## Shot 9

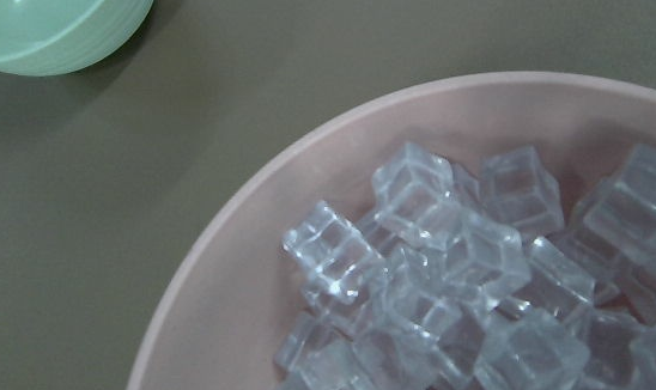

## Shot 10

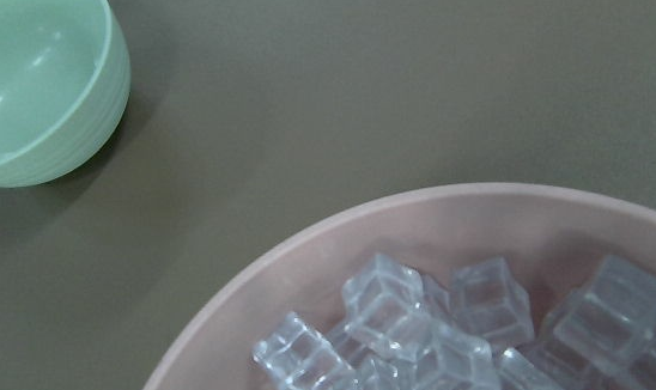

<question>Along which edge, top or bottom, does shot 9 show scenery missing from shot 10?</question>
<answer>Bottom.</answer>
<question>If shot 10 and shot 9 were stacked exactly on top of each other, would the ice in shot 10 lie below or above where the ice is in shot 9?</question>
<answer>Below.</answer>
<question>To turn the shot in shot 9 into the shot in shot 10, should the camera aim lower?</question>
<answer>No.</answer>
